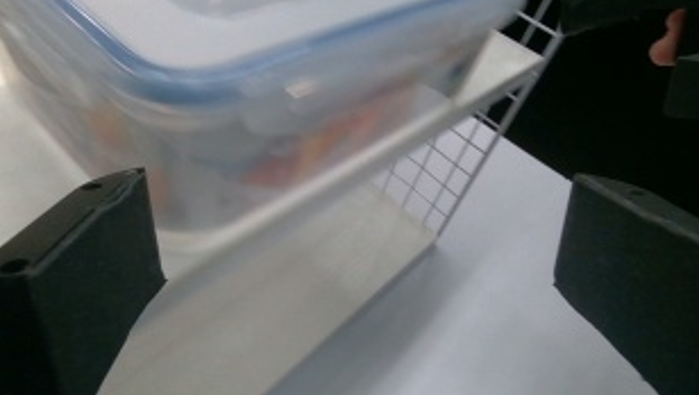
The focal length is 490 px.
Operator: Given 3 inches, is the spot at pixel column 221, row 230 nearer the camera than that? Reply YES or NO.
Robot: NO
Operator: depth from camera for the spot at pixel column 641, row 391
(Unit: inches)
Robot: 16.3
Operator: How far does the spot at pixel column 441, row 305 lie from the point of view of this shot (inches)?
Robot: 16.6
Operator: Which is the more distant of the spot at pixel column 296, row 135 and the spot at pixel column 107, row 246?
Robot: spot at pixel column 296, row 135
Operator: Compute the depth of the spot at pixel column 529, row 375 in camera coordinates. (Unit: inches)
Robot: 15.6
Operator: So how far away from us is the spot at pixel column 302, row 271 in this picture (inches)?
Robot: 15.4
